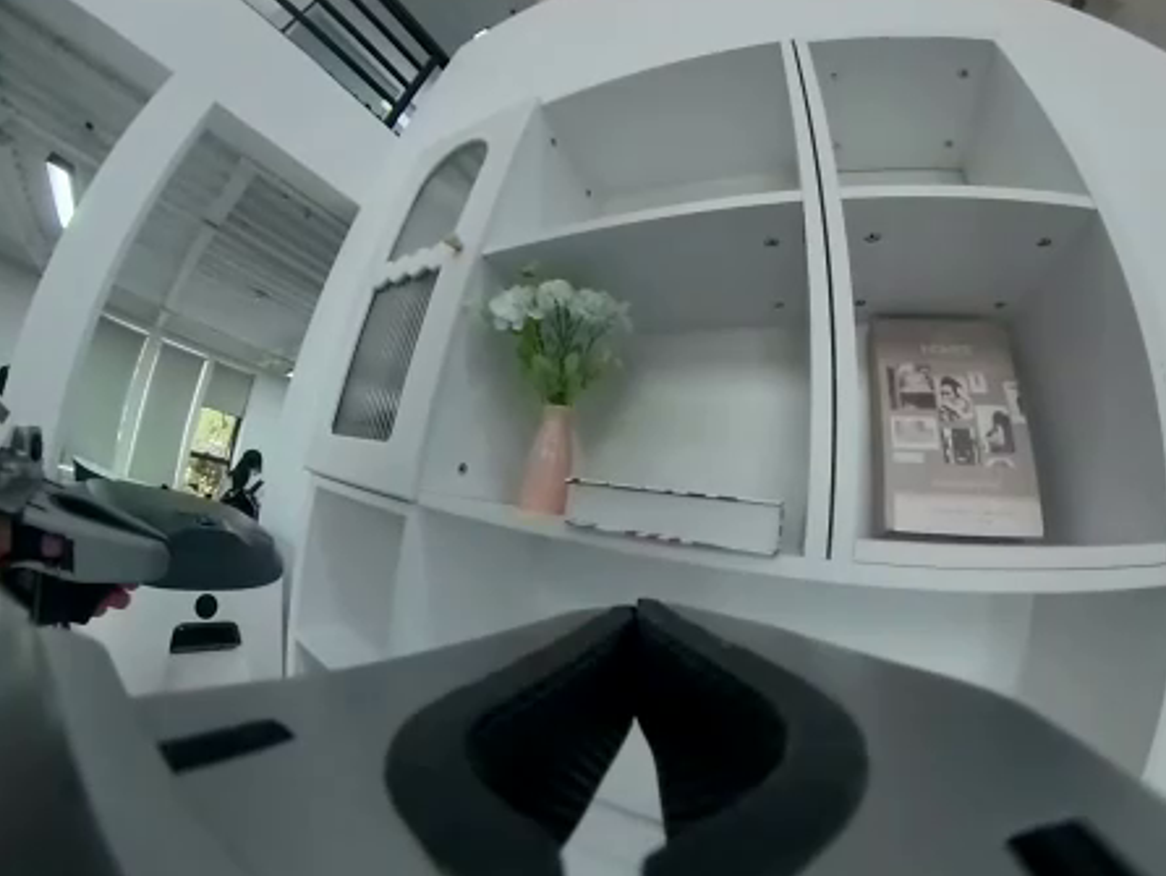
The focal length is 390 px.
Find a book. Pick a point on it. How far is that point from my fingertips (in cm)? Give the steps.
Where the fingertips would meet: at (612, 600), depth ≈ 10.7 cm
Book: at (678, 513), depth ≈ 27.5 cm
Ahead = object depth - fingertip depth = 27.5 - 10.7 = 16.8 cm
Right of the fingertips ≈ 3.7 cm
Down from the fingertips ≈ 1.7 cm
Straight-line distance = √(ahead² + right² + down²) = √(16.8² + 3.7² + 1.7²) = 17.3 cm
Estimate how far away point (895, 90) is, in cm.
39.8
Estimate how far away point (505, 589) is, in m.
0.519
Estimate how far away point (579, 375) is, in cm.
45.6
